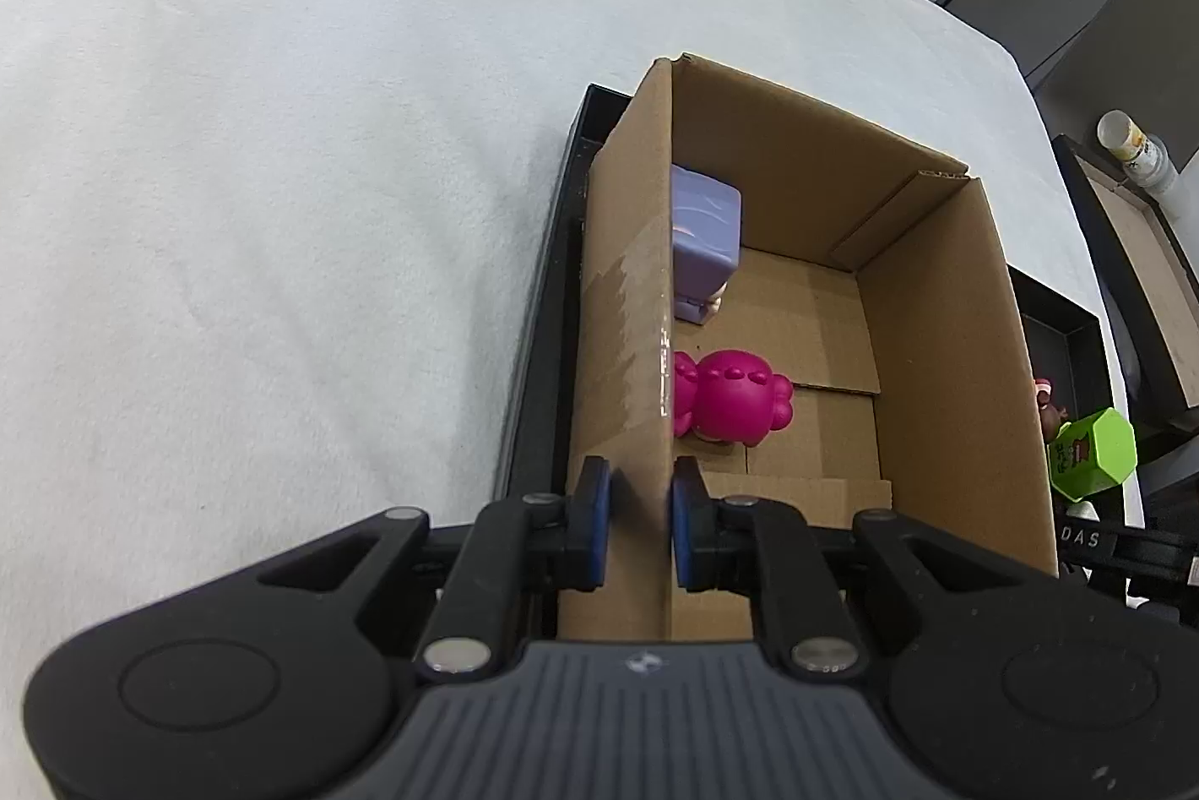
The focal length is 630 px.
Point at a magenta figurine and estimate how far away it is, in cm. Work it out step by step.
Position in the image: (730, 394)
Edges: (731, 441), (735, 351)
Apparent size = sqrt((735 - 731)**2 + (441 - 351)**2) = 90 px
Actual size ~ 3.3 cm
Distance = focal length * actual size / apparent size = 630 * 3.3 / 90 = 23.1 cm
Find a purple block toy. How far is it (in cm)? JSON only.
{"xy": [704, 237], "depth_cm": 23.2}
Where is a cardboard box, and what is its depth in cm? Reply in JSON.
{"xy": [630, 349], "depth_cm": 16.8}
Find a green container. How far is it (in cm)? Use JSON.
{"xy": [1093, 453], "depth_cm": 31.4}
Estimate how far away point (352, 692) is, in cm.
5.1
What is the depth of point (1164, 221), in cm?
76.1
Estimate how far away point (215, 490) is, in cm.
17.7
